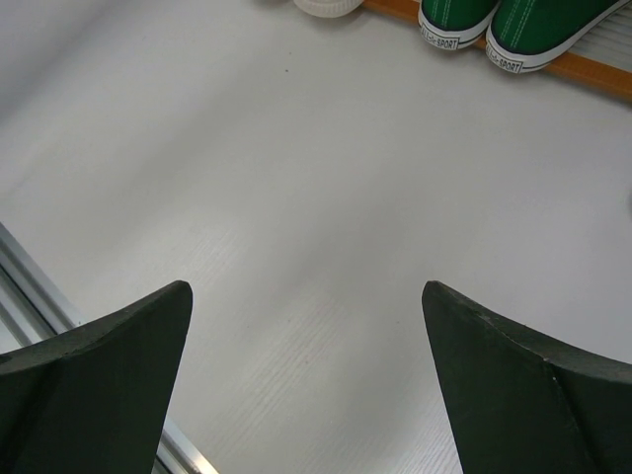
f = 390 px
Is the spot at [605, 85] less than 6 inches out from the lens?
No
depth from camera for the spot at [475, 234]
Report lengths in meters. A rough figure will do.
Maybe 0.34 meters.
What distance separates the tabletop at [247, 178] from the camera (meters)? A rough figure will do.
0.39 meters, roughly.
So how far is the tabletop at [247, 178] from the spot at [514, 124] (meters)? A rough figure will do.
My estimate is 0.26 meters.
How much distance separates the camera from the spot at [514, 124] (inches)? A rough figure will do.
It's about 14 inches away.
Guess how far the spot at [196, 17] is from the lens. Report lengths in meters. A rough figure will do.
Somewhere near 0.48 meters.
